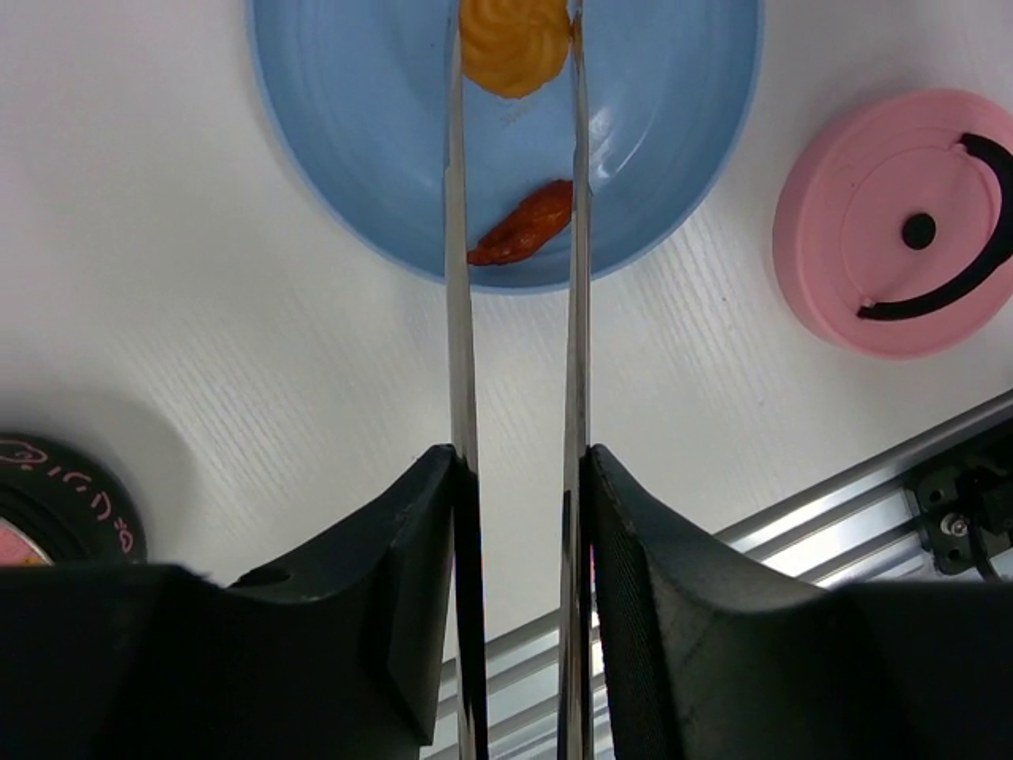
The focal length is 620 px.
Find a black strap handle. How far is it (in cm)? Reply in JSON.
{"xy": [895, 309], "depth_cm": 27.8}
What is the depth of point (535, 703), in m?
0.349
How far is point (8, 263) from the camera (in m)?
0.260
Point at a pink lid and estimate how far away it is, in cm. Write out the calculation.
Pixel: (891, 228)
Endpoints: (893, 98), (893, 357)
Apparent span = 357 − 98 = 259 px
Actual span ≈ 11.7 cm
Depth = focal length × actual span / apparent span = 620 × 11.7 / 259 = 28.0 cm
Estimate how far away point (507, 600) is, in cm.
33.0
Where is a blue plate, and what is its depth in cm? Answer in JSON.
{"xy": [353, 70], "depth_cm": 25.0}
